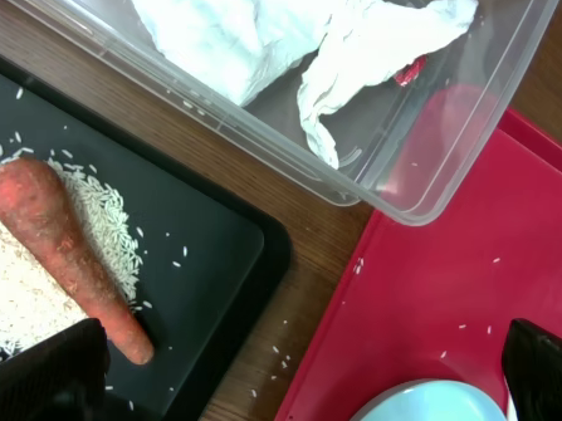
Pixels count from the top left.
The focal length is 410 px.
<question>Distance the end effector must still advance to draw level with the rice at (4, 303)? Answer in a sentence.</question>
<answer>Ignoring sideways offset, the rice at (4, 303) is ahead of the fingertips along the gripper's axis by 122 millimetres.</answer>
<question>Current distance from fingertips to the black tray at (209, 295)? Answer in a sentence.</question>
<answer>The distance separating the black tray at (209, 295) from the fingertips is 208 millimetres.</answer>
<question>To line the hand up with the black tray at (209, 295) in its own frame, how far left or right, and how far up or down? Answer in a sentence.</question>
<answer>The alignment correction needed for the black tray at (209, 295) in the gripper's own frame is 70 millimetres left and 118 millimetres down.</answer>
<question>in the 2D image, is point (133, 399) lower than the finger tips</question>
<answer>Yes.</answer>
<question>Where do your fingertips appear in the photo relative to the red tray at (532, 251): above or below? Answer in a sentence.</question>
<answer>In the photo, the fingertips are below the red tray at (532, 251).</answer>
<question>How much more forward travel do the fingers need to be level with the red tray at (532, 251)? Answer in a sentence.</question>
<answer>Along the gripper's pointing direction, the red tray at (532, 251) lies ahead of the fingertips by 241 millimetres.</answer>
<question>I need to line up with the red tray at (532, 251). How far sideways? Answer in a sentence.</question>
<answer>To be in line with the red tray at (532, 251), the fingertips should slide 205 millimetres right.</answer>
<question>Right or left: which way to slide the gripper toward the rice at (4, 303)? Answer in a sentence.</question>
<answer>Measured against the claw, the rice at (4, 303) lies left.</answer>
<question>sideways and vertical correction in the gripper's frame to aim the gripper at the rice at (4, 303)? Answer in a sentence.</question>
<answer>To line the gripper up with the rice at (4, 303) in its own frame, it should move 186 millimetres left and 96 millimetres down.</answer>
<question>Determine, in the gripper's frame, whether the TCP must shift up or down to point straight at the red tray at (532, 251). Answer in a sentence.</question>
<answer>To aim directly at the red tray at (532, 251), the end effector must shift, in its own frame, down.</answer>
